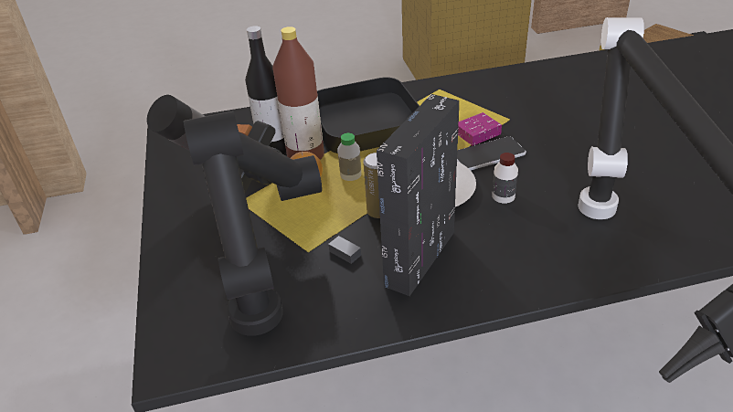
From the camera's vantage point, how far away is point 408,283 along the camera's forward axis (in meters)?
1.137

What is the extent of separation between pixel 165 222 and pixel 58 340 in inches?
45.19

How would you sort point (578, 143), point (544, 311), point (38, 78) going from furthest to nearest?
point (38, 78) → point (578, 143) → point (544, 311)

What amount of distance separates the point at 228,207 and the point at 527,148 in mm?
779

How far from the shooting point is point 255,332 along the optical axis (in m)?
1.097

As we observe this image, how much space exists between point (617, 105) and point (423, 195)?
425 millimetres

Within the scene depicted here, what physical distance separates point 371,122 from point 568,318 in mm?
1047

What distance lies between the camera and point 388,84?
171.2 cm

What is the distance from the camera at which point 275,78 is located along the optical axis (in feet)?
4.510

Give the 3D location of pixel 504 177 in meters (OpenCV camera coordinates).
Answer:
(0.282, -0.058, 1.305)

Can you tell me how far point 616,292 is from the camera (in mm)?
1135

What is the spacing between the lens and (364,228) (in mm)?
1308

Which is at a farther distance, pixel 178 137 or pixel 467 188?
pixel 467 188

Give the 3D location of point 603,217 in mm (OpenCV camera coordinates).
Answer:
(476, 24, 1281)

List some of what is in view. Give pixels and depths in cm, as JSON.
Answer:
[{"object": "phone", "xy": [488, 153], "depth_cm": 147.4}, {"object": "box", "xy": [418, 191], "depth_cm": 104.4}, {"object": "bottle", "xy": [349, 158], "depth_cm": 139.6}]

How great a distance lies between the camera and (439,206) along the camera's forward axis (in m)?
1.157

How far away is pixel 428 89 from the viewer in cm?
173.6

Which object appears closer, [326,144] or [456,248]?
[456,248]
